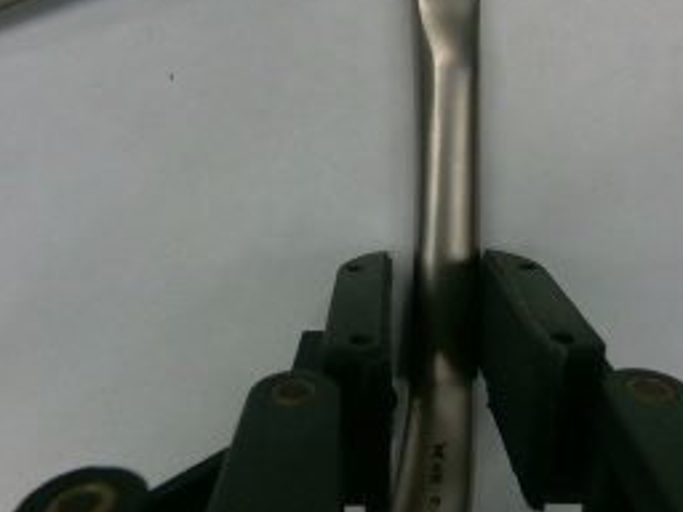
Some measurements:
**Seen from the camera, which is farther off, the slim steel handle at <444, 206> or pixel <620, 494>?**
slim steel handle at <444, 206>

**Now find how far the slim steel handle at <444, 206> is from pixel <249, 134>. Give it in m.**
0.038

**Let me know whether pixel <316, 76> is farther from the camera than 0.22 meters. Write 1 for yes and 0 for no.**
0

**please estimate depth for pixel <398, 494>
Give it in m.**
0.096

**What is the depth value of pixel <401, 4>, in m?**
0.100

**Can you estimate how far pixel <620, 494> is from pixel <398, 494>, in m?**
0.045

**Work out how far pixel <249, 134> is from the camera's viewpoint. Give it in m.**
0.106

